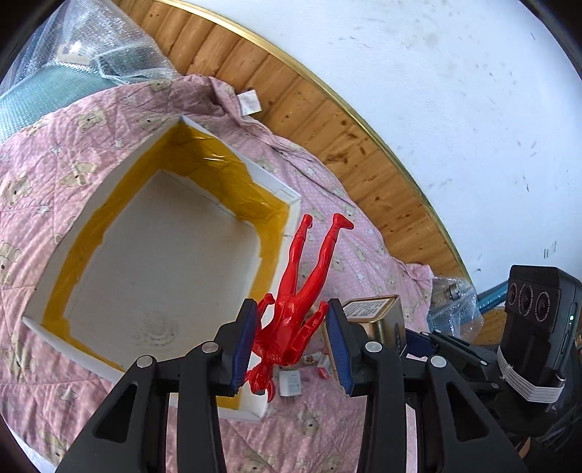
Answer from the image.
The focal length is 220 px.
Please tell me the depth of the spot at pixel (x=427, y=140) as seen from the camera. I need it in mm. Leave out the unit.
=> 456
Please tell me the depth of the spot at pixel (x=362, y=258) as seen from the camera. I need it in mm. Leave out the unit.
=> 615
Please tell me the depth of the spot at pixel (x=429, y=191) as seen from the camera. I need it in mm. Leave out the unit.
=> 559
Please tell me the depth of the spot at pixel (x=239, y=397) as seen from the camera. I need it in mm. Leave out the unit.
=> 197
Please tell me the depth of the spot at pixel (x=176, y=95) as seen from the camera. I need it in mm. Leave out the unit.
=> 371
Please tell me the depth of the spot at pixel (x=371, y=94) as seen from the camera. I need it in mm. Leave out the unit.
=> 417
